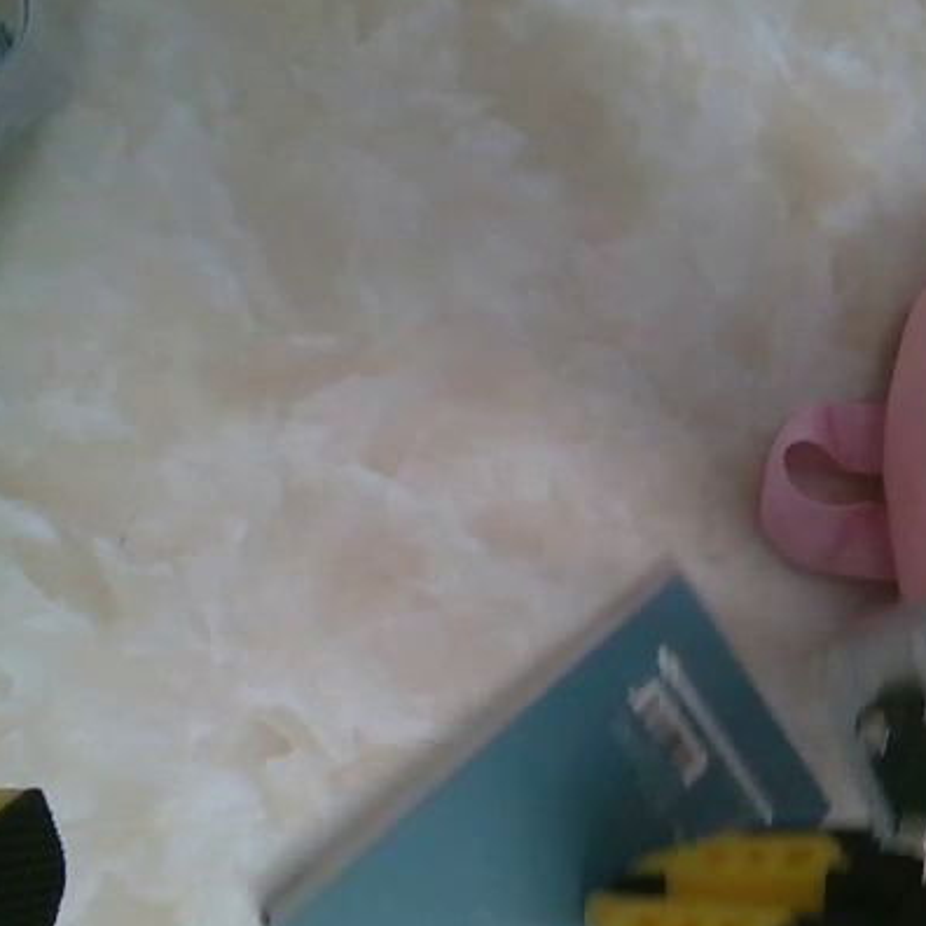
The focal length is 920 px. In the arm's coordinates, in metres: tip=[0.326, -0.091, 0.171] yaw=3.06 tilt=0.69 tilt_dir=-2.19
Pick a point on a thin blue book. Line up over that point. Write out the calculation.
Thin blue book: at (429, 920)
Where the gripper would land: (264, 710)
Offset right in the image ~ 0.045 m
Offset up in the image ~ -0.057 m
Image right, in the arm's axes = (cos(yaw), sin(yaw)) = (cos(3.06), sin(3.06)) = (-0.997, 0.082)
Image up, in the arm's axes = (-sin(yaw), cos(yaw)) = (-0.082, -0.997)
Move = offset right * image right + offset up * image up = 0.045 * (-0.997, 0.082) + (-0.057) * (-0.082, -0.997) = (-0.040, 0.061) m
Target = tip + move = (0.326, -0.091) + (-0.040, 0.061) = (0.286, -0.030) m
Distance to move = sqrt((-0.040)**2 + 0.061**2) = 0.073 m
Already lined up (within 0.02 m)? 0.073 >= 0.02, so no
